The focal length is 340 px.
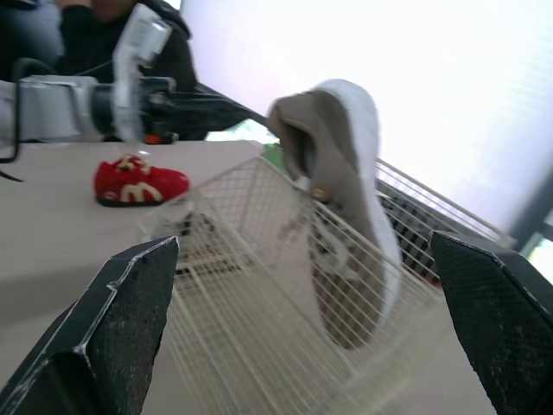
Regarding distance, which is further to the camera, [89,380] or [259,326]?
[259,326]

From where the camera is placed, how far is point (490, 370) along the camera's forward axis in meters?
0.072

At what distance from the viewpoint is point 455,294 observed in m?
0.087

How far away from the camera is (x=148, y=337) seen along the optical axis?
0.078 meters

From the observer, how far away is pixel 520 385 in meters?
0.064

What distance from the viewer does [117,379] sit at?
0.064 m

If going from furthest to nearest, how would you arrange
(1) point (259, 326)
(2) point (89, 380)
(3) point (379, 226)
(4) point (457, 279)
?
1. (1) point (259, 326)
2. (3) point (379, 226)
3. (4) point (457, 279)
4. (2) point (89, 380)

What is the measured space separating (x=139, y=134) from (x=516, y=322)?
0.329 meters

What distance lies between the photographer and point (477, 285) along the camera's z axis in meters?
0.077

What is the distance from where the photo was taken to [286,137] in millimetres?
309

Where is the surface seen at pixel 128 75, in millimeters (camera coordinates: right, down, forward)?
(-138, -123, 311)

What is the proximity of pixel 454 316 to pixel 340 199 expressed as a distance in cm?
20.6

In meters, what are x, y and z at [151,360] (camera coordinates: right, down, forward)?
(-0.030, 0.036, 0.080)

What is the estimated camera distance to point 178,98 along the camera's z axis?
0.319m

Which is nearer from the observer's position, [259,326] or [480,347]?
[480,347]

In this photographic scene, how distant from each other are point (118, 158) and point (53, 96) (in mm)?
396

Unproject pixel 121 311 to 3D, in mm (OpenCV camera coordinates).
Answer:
(-31, 20, 67)

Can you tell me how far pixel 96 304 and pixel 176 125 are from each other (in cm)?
28.6

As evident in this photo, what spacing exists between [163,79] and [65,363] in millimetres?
310

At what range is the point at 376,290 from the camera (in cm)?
26.5

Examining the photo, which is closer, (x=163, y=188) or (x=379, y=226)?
(x=379, y=226)

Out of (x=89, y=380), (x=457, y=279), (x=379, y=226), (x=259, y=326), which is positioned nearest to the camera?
(x=89, y=380)
